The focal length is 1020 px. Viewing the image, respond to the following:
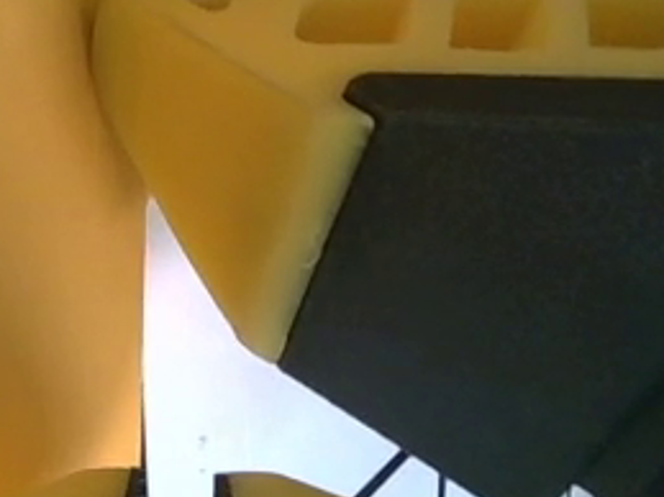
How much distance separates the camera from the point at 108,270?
0.118 metres

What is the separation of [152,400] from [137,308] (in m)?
0.016

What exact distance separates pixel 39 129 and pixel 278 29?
0.030 metres

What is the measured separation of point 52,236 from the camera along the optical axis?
0.109m

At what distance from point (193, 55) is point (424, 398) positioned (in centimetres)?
4.0

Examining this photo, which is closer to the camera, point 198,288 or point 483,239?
point 483,239

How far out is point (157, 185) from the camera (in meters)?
0.105

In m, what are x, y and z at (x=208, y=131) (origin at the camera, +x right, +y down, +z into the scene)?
(-0.011, -0.011, 0.093)

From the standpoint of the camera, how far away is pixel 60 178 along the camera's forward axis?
107mm

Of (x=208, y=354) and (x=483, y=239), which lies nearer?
(x=483, y=239)

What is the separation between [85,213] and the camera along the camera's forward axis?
11.2cm

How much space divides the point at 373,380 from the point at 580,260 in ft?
0.086

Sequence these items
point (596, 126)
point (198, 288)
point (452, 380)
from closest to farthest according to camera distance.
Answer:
point (596, 126) → point (452, 380) → point (198, 288)

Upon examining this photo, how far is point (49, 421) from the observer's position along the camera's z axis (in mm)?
116

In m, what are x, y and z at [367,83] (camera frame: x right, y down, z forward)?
(0.003, -0.013, 0.082)

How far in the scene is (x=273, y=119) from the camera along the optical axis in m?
0.085

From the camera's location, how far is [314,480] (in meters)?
0.181

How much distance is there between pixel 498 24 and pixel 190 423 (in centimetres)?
7.6

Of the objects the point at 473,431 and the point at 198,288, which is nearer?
the point at 473,431

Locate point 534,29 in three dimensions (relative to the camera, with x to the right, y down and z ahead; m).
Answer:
(0.017, -0.019, 0.089)

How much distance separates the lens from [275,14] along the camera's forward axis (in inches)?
3.61

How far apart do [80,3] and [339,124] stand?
40 millimetres

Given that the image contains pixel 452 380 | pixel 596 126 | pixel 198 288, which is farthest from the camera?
pixel 198 288
